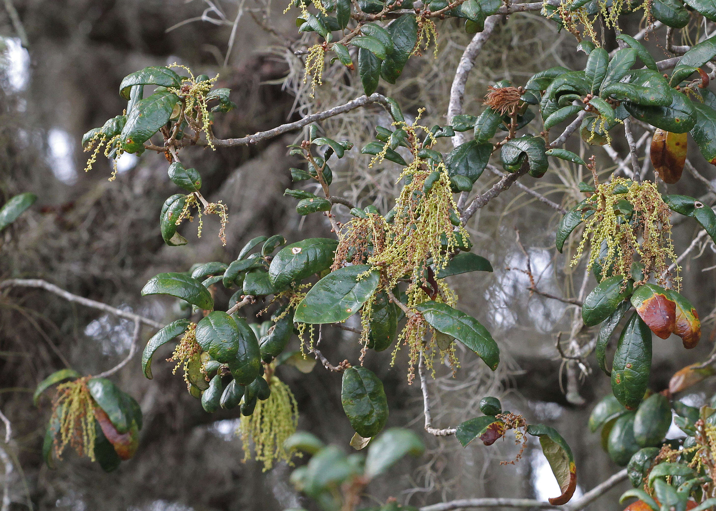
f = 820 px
[request] Width across the brown withered leaf at (669, 154), please. Use millimetres.
[reply] 18 mm.
[request] How far into the scene is the brown withered leaf at (669, 154), counting from the camera?
(a) 214 mm (b) 439 mm
[reply] b
[request] Say the depth of the orange spotted leaf at (557, 460).
(a) 422 mm (b) 855 mm
[reply] a
